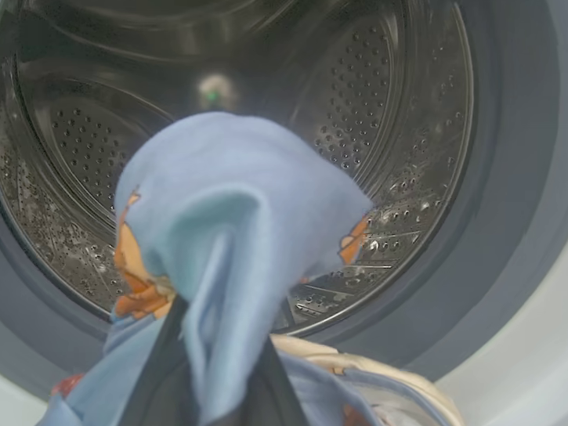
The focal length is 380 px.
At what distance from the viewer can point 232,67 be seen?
0.49m

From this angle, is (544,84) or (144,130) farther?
(144,130)

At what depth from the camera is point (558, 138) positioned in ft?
0.63

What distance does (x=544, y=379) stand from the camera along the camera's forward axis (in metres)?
0.26

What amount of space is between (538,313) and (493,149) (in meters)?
0.10

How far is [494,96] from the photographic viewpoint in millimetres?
218

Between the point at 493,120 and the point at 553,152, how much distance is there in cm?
3.7

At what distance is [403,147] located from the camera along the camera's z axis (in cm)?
55.1

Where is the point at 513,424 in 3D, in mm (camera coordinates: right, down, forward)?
(153, 142, 267)

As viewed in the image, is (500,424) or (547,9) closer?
(547,9)

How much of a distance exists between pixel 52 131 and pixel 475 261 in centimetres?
49.6

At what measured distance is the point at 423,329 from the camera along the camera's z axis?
251 millimetres

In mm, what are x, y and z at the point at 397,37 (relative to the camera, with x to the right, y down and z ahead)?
(136, -213, 513)

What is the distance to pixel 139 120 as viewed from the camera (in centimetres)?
49.4

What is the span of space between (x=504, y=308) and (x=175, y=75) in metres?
0.43

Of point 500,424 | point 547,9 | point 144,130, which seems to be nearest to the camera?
point 547,9

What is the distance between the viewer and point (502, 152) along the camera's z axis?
22.2 cm

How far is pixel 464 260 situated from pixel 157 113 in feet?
1.31

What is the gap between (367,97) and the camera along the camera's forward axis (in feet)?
1.79

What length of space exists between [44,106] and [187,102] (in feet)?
0.61

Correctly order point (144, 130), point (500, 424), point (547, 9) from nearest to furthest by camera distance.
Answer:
point (547, 9) < point (500, 424) < point (144, 130)

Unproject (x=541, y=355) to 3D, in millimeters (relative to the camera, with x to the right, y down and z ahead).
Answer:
(160, 89, 255)

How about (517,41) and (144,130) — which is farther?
(144,130)
